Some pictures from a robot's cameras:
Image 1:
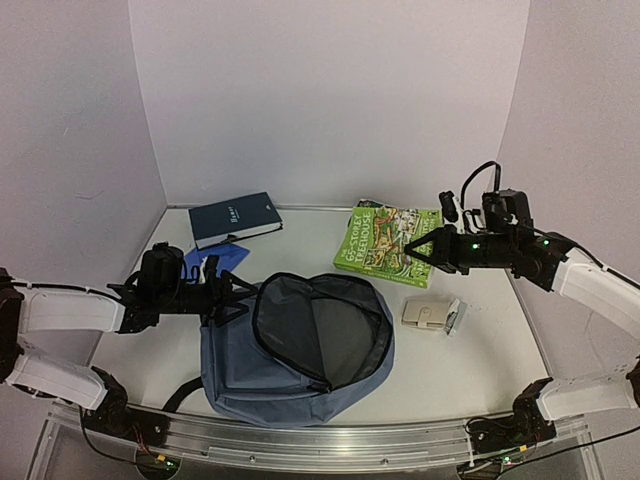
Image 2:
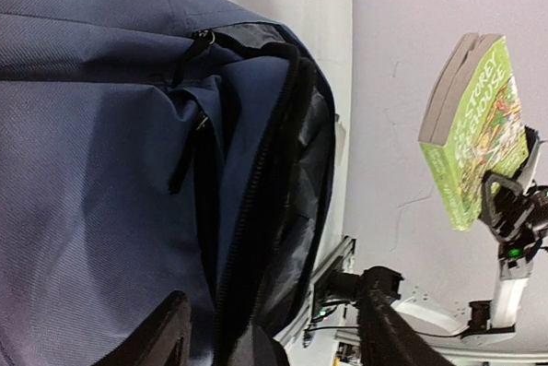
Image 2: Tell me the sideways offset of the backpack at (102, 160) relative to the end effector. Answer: Should be 8.4 cm to the left.
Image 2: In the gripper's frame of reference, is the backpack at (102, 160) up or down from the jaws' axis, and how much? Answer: The backpack at (102, 160) is 2.3 cm up.
